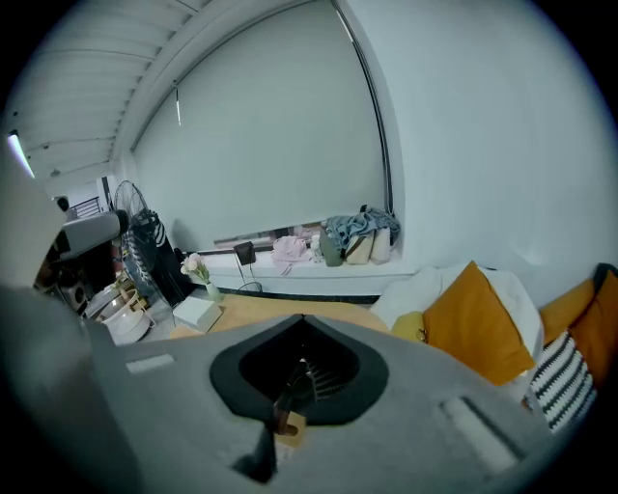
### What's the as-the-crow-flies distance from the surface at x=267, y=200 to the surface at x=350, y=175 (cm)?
Approximately 68.7cm

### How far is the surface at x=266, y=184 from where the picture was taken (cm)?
Approximately 112.3cm

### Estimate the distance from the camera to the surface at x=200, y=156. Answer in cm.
Approximately 111.9cm

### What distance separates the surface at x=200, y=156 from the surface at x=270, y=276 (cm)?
Approximately 137.4cm

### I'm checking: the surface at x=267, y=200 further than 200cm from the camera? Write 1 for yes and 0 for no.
0

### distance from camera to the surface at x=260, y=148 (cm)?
Approximately 99.6cm

